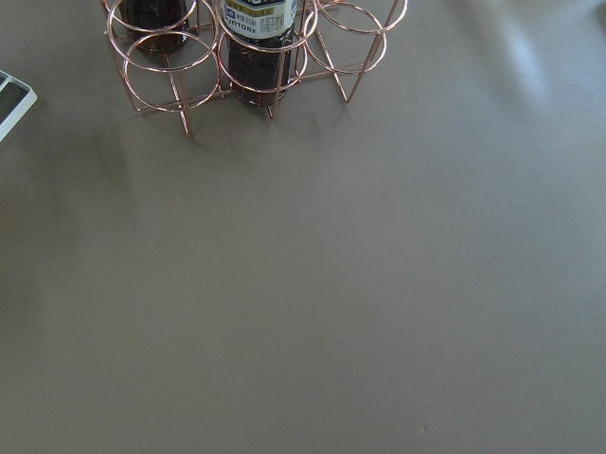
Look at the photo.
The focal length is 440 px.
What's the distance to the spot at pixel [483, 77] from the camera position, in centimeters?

53

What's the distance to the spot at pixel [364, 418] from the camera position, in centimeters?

40

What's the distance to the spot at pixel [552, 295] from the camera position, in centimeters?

47

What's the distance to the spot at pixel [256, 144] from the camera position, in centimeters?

46

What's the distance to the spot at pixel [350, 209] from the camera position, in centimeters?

46

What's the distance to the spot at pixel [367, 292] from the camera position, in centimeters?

44

